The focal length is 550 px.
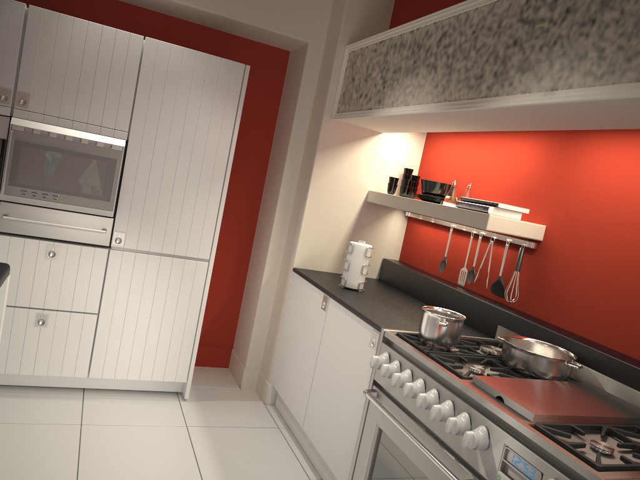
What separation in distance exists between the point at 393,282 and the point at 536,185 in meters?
1.30

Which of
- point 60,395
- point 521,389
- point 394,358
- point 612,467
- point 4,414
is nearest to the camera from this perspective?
point 612,467

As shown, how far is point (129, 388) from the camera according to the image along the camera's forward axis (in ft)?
12.2

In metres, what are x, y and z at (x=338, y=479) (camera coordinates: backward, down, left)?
(-2.85, 1.25, -0.09)

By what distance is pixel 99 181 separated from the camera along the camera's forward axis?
10.9 feet

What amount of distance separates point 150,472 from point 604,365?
2.23 metres

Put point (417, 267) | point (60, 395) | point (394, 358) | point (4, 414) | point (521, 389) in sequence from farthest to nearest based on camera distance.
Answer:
point (417, 267) → point (60, 395) → point (4, 414) → point (394, 358) → point (521, 389)

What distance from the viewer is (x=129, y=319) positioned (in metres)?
3.52

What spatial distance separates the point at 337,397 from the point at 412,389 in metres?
0.83

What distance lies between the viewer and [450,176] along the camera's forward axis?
3748 millimetres

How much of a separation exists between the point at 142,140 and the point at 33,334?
134cm

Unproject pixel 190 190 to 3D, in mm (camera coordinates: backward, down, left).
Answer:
(-3531, -296, 822)

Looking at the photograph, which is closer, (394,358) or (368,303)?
(394,358)

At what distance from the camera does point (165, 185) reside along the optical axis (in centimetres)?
347

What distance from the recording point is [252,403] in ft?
13.0

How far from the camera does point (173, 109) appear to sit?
341 cm

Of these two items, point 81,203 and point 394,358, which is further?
point 81,203

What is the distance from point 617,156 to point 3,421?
3451 millimetres

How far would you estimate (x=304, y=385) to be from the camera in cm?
344

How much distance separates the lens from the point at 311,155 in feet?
12.8

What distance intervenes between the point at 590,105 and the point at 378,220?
2.30m

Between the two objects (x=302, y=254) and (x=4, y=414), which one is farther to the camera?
(x=302, y=254)

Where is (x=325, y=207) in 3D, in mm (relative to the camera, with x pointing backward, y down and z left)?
(-3920, -209, -42)
